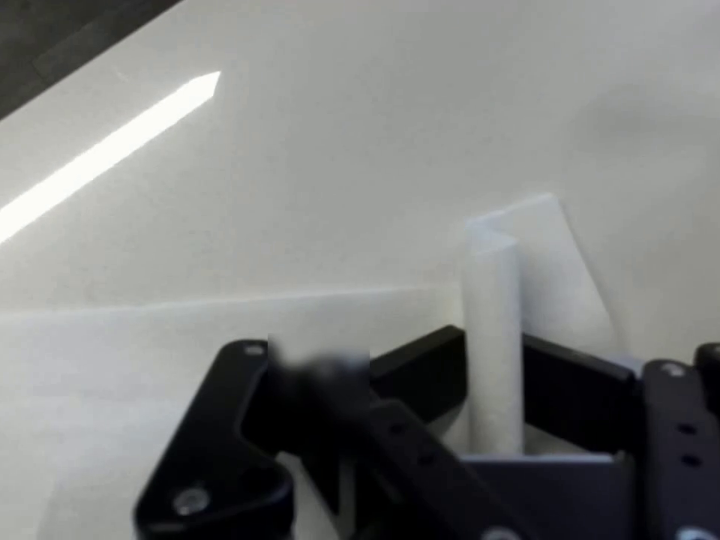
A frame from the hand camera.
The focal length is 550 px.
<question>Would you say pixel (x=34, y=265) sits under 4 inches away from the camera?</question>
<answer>No</answer>
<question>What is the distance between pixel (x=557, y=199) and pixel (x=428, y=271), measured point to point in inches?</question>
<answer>A straight line from pixel (x=557, y=199) to pixel (x=428, y=271) would be 1.8 inches long.</answer>
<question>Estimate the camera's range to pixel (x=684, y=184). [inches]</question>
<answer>The picture puts pixel (x=684, y=184) at a depth of 6.6 inches.</answer>
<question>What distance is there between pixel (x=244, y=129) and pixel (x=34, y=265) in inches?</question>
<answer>The Euclidean distance from pixel (x=244, y=129) to pixel (x=34, y=265) measures 2.9 inches.</answer>
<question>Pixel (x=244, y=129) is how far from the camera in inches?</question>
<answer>The distance between the lens and pixel (x=244, y=129) is 6.6 inches.</answer>
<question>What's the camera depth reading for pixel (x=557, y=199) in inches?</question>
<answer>The range from the camera to pixel (x=557, y=199) is 6.5 inches.</answer>
